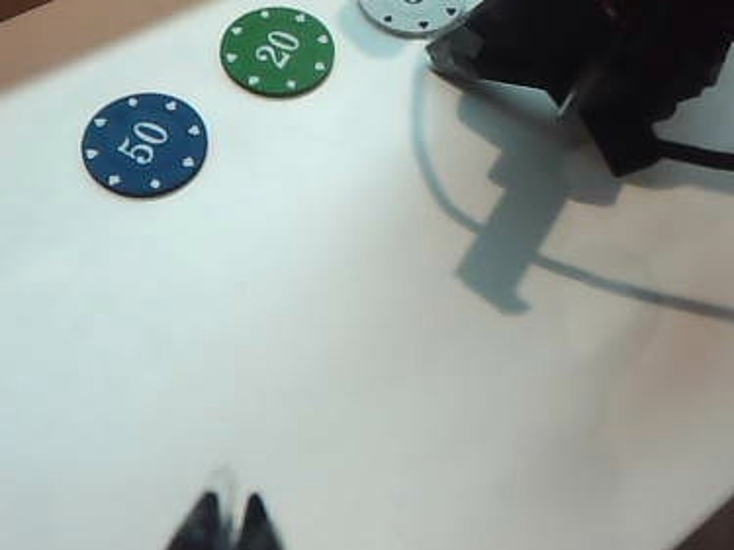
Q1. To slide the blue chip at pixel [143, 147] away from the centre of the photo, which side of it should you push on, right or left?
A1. right

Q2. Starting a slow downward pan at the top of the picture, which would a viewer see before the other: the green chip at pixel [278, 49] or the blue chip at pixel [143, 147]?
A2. the green chip

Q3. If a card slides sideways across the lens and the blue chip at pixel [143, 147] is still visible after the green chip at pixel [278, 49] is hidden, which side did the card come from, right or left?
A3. right

